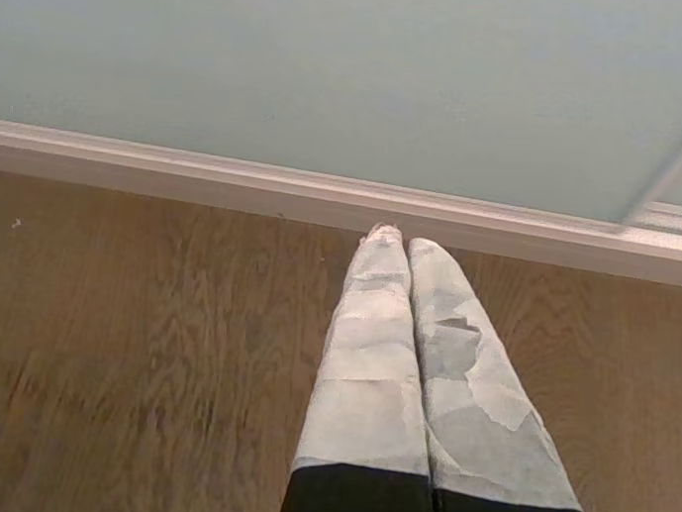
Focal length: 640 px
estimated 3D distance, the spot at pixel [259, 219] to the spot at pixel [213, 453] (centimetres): 30.5
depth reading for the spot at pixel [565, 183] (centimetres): 72.5
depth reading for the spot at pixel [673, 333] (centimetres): 81.2
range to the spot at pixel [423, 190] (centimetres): 77.8
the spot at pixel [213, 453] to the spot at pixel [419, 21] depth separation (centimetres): 13.1
